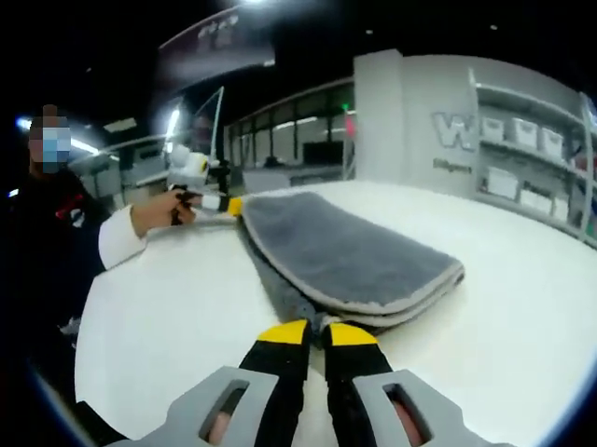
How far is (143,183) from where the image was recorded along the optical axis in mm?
384

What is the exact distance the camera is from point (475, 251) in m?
0.249

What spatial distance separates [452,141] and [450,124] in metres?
0.224

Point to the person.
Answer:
(56, 220)

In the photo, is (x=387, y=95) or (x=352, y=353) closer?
(x=352, y=353)

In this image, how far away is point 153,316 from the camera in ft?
0.449

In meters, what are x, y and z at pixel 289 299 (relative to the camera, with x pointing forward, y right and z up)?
(0.136, -0.015, -0.048)

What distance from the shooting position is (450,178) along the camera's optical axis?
6.498ft

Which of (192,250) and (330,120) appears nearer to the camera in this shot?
(192,250)

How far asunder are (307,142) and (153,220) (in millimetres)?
4293

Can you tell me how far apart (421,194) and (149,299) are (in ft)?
2.921

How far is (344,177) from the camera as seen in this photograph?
278.7 cm

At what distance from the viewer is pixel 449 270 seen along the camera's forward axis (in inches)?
5.73

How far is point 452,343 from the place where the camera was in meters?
0.111

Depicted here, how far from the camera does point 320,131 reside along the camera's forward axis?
12.381 feet

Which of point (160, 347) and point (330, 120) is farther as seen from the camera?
point (330, 120)

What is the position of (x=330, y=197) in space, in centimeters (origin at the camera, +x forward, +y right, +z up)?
(60.9, 6.2, 10.8)

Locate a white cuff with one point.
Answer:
(114, 237)

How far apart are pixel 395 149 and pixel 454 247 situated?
7.837ft
